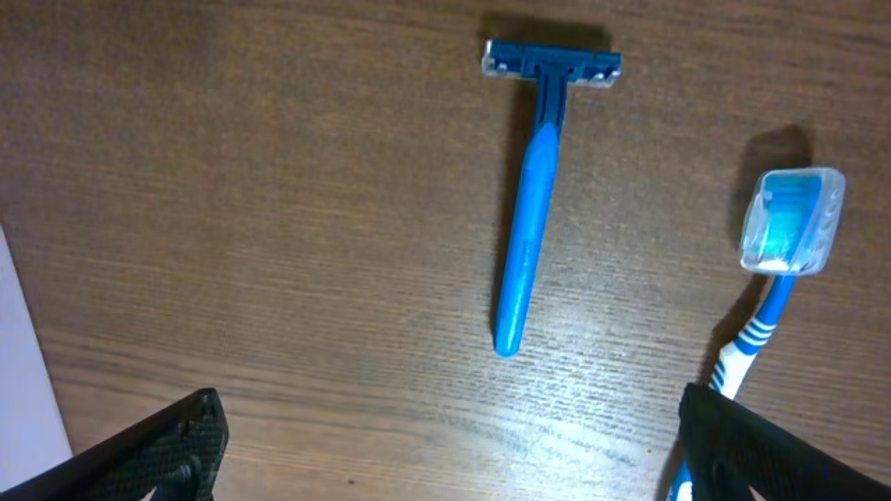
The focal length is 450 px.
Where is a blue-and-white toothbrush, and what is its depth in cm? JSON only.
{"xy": [794, 215], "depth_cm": 15.1}
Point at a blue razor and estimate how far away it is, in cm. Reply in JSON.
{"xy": [558, 67], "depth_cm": 14.0}
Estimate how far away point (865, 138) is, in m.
0.156
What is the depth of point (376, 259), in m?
0.178
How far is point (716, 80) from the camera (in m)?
0.151
